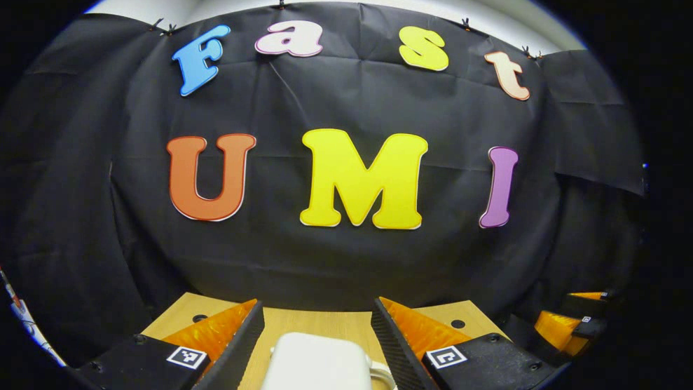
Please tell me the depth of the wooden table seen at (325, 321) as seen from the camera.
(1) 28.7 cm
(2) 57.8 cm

2

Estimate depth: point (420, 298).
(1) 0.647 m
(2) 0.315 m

1

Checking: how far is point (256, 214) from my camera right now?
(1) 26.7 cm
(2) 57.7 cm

2

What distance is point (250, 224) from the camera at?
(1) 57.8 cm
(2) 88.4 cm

1

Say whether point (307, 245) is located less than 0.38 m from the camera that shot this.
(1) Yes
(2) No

2

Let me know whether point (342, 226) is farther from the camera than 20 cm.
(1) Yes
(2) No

1

